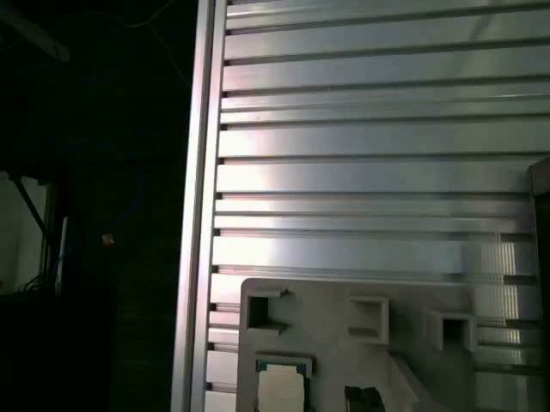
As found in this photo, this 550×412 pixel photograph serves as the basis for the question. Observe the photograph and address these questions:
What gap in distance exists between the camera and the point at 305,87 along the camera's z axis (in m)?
0.362

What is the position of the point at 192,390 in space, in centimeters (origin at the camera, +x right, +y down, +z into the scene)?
(-8.4, 18.5, 34.5)

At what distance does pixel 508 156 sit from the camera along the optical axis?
0.334 metres

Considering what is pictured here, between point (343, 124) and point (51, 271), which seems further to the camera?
point (51, 271)

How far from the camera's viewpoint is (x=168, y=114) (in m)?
1.296

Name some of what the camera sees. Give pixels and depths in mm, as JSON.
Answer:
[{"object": "cpu", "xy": [282, 388], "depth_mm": 326}]

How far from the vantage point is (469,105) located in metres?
0.343

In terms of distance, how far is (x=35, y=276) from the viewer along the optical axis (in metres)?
1.230

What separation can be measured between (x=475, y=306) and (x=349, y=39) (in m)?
0.301

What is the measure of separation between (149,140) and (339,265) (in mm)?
1140

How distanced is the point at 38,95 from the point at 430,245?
159.1 centimetres

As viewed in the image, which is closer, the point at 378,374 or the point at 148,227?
the point at 378,374

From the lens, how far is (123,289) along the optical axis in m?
1.225

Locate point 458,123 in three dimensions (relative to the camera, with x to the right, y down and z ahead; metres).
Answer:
(0.186, -0.088, 0.343)

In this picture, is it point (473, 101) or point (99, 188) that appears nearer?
point (473, 101)

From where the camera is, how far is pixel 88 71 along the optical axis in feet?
4.423

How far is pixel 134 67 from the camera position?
132.9cm

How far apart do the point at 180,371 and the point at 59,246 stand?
115.9cm
